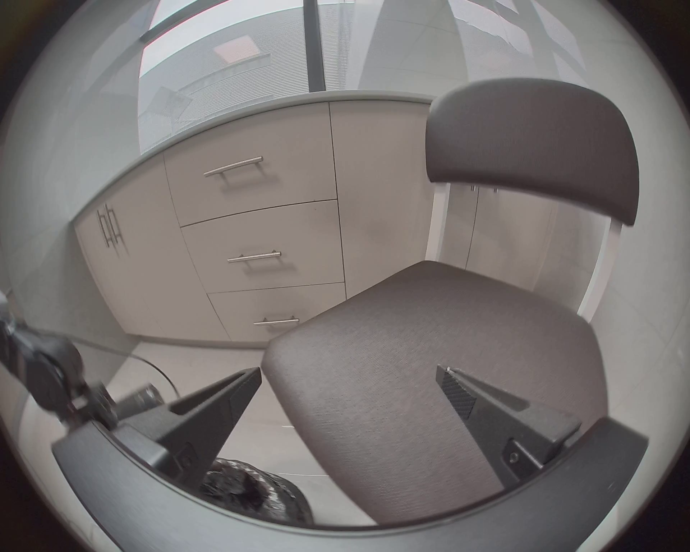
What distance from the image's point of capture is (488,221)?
0.444 metres

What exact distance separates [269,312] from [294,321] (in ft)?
0.285

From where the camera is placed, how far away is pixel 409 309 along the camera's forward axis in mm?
229

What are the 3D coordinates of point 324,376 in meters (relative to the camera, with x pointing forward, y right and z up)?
(0.152, -0.018, -0.089)

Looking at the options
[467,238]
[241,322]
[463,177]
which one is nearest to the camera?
[463,177]

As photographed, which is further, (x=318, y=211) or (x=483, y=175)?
(x=318, y=211)

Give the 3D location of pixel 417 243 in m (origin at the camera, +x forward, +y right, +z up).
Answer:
(0.480, 0.198, 0.089)

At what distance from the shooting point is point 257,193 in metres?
0.390

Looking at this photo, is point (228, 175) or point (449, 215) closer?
point (228, 175)

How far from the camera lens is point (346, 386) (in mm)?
142

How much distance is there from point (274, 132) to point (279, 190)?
0.431ft

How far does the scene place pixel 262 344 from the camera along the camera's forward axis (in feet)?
2.369

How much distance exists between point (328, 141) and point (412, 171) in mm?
203

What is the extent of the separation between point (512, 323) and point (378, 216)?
353mm

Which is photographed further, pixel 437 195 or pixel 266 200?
pixel 266 200

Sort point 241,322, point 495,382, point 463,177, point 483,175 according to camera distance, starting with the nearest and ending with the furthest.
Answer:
point 495,382 → point 483,175 → point 463,177 → point 241,322

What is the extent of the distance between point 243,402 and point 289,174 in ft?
1.401

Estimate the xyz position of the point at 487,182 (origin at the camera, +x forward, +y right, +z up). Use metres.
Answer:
(0.253, 0.248, 0.162)

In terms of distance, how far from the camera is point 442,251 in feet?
1.610

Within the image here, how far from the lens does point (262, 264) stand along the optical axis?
1.582ft

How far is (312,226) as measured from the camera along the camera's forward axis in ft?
1.448

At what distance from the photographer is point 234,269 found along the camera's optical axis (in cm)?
48.3

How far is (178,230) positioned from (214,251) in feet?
0.424
